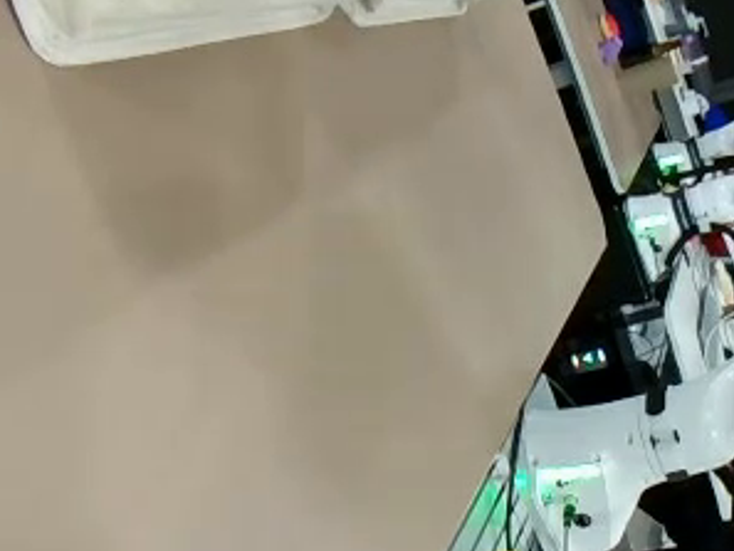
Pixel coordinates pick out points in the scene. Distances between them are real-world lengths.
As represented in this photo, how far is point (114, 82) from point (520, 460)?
75.4 cm

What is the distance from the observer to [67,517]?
0.282 meters

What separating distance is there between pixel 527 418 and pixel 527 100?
385mm

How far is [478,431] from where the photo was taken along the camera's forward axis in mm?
594

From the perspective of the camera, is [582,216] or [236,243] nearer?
[236,243]

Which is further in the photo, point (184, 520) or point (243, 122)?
point (243, 122)

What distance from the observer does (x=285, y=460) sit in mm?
400

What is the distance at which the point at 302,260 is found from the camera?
0.465m

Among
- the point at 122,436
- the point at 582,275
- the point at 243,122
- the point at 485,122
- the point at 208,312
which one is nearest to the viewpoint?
the point at 122,436

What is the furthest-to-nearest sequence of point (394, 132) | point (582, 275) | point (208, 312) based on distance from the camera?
point (582, 275)
point (394, 132)
point (208, 312)

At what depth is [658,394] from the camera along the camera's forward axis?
100.8cm

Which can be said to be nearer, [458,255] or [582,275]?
[458,255]

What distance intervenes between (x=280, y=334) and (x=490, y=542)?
0.565m

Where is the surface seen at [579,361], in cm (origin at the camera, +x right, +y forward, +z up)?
(65.4, 270.7, -26.4)

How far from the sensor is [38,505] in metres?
0.273

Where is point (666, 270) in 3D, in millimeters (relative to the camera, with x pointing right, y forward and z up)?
(736, 2136, 21)

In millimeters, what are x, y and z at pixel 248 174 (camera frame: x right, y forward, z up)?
(-59, 444, 51)

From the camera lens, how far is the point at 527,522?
973mm

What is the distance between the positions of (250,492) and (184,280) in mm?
94

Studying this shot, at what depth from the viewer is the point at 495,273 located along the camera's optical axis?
72.1cm

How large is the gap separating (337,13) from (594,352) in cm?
224.3

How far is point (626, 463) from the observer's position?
982 mm

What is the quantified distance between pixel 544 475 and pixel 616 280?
110.4 centimetres
